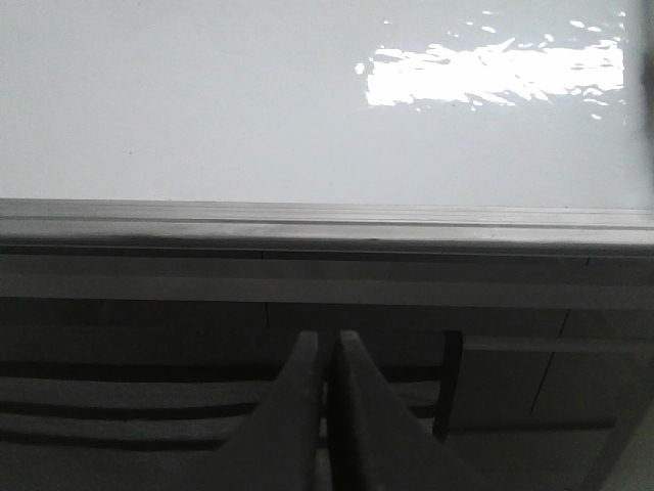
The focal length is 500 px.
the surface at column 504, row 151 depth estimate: 24 centimetres
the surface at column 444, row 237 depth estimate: 23 centimetres
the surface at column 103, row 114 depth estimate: 25 centimetres
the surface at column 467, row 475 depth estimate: 7 centimetres
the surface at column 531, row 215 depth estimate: 24 centimetres
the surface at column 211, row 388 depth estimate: 37 centimetres
